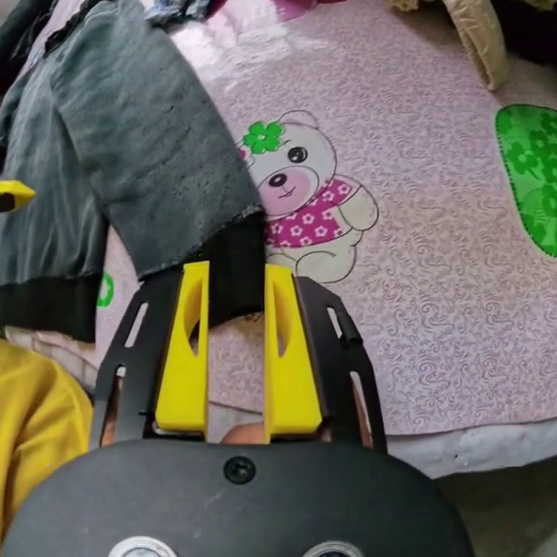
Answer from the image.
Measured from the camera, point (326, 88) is 20.2 cm away.
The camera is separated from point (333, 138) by 19.8 cm.
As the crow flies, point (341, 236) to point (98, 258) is 25.9 cm.
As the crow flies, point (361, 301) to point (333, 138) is 13.1 cm.
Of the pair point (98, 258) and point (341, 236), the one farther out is point (98, 258).
